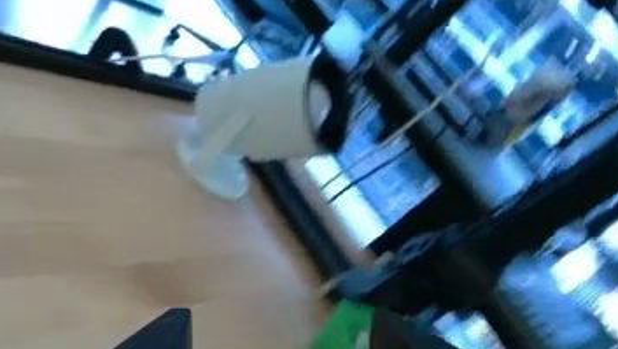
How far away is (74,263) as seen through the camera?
0.421 m

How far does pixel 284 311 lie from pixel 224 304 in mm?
88

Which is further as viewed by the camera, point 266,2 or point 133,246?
point 266,2

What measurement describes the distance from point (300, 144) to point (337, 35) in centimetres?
164.0

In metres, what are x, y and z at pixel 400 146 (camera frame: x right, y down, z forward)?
(0.168, -0.051, 1.133)

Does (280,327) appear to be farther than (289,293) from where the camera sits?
No

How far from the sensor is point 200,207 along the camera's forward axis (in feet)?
2.010

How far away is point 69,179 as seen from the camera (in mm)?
485

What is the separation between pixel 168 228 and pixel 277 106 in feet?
0.545

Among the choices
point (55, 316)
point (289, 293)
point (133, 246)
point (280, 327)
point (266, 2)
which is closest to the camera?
point (55, 316)

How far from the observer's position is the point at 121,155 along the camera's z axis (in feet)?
1.867

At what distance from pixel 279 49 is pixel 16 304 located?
2.857 m

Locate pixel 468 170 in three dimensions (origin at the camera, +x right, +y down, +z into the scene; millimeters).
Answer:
(275, -3, 1057)

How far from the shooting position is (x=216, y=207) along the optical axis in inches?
25.12

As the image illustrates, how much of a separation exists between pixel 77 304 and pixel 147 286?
7.6 centimetres

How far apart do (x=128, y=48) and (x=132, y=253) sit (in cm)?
29.5

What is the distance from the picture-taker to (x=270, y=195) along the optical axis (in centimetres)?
75.8

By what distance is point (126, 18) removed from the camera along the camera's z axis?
305.6cm

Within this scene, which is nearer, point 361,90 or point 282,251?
point 282,251

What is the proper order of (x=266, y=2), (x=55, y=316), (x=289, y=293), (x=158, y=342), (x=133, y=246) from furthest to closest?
1. (x=266, y=2)
2. (x=289, y=293)
3. (x=133, y=246)
4. (x=55, y=316)
5. (x=158, y=342)

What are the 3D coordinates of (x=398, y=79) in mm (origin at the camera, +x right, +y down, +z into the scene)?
(168, -182, 1174)

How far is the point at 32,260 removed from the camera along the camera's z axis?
39.1 cm

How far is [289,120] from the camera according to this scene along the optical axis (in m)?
0.585
